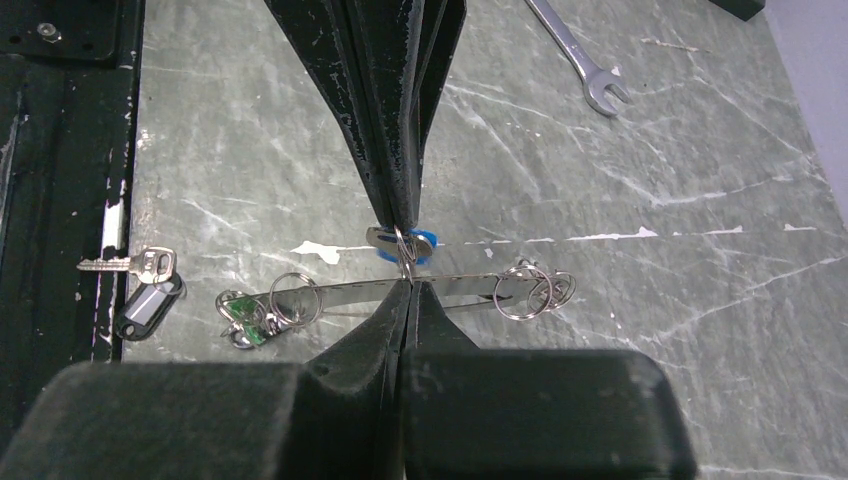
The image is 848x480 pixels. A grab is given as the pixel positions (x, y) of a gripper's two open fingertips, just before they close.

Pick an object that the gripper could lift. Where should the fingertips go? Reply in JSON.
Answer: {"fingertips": [[532, 298], [542, 257]]}

